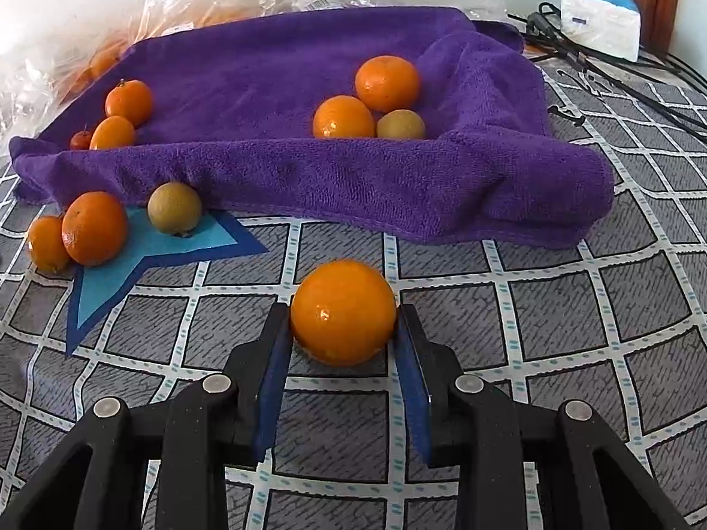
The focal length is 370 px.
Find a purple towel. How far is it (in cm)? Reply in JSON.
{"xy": [237, 92], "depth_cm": 26.4}
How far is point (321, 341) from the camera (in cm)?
10.4
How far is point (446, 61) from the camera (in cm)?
22.1
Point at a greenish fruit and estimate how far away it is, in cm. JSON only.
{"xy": [174, 208], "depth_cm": 16.4}
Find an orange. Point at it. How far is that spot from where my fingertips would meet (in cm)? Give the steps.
Where the fingertips would meet: pixel (345, 321), depth ~ 12.9 cm
Orange: pixel (343, 308), depth ~ 10.4 cm
Forward = object depth - fingertip depth = 10.4 - 12.9 = -2.5 cm
Right of the fingertips ~ -0.1 cm
Down from the fingertips ~ -1.1 cm
Total distance = sqrt(forward**2 + right**2 + down**2) = sqrt((-2.5)**2 + (-0.1)**2 + (-1.1)**2) = 2.7 cm
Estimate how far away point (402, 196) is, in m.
0.15
